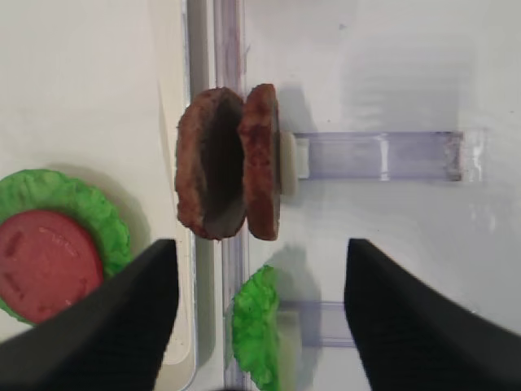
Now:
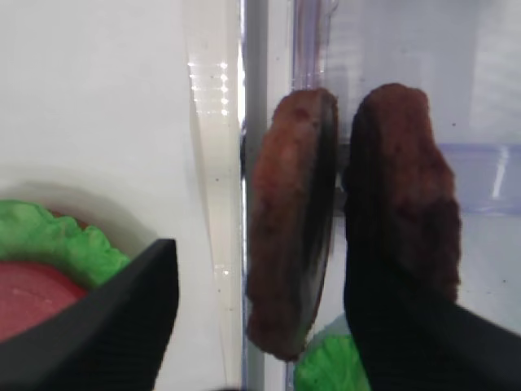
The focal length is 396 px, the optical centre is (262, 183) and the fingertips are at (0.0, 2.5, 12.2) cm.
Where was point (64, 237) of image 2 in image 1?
[75, 192]
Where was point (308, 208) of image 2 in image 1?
[207, 142]
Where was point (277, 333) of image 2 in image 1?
[190, 209]
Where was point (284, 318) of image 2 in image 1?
[193, 199]
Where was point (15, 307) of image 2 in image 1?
[40, 241]
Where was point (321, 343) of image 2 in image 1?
[252, 277]
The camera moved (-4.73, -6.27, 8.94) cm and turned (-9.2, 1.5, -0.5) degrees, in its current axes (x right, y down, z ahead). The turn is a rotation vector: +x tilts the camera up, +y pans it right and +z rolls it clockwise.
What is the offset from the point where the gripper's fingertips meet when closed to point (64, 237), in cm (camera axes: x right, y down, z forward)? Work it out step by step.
Match in image 1: (75, 192)
Lens distortion: small
With the camera's turn undone = (75, 192) rotated by (9.2, -1.5, 0.5) degrees = (60, 126)
Parallax in y = 126 - 237 = -111 px
Pixels from centre = 126 - 183 = -57 px
Depth = (focal length × move down - pixels from centre × move ahead) / parallax = (396 × (-6.27) - (-57) × 8.94) / (-111) = (-2482.92 - (-509.58)) / (-111) = -1973.34 / (-111) = 17.8 cm
Right of the camera = (x - centre x) × depth / focal length = (64 - 262) × 17.8 / 396 = -8.9 cm
Down from the camera = (y - centre y) × depth / focal length = (237 - 183) × 17.8 / 396 = 2.4 cm
From the fingertips = (right, down, depth) - fingertips = (-8.9, 2.4, 17.8) - (0.0, 2.5, 12.2) = (-8.9, -0.1, 5.6) cm
Would closing now pinch that exact spot? no
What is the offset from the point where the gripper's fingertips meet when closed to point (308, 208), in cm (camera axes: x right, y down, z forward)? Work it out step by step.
Match in image 1: (207, 142)
Lens distortion: small
With the camera's turn undone = (207, 142) rotated by (9.2, -1.5, 0.5) degrees = (195, 75)
Parallax in y = 75 - 208 = -133 px
Pixels from centre = 75 - 183 = -108 px
Depth = (focal length × move down - pixels from centre × move ahead) / parallax = (396 × (-6.27) - (-108) × 8.94) / (-133) = (-2482.92 - (-965.52)) / (-133) = -1517.4 / (-133) = 11.4 cm
Right of the camera = (x - centre x) × depth / focal length = (308 - 262) × 11.4 / 396 = 1.3 cm
Down from the camera = (y - centre y) × depth / focal length = (208 - 183) × 11.4 / 396 = 0.7 cm
From the fingertips = (right, down, depth) - fingertips = (1.3, 0.7, 11.4) - (0.0, 2.5, 12.2) = (1.3, -1.8, -0.8) cm
Would closing now pinch that exact spot? no
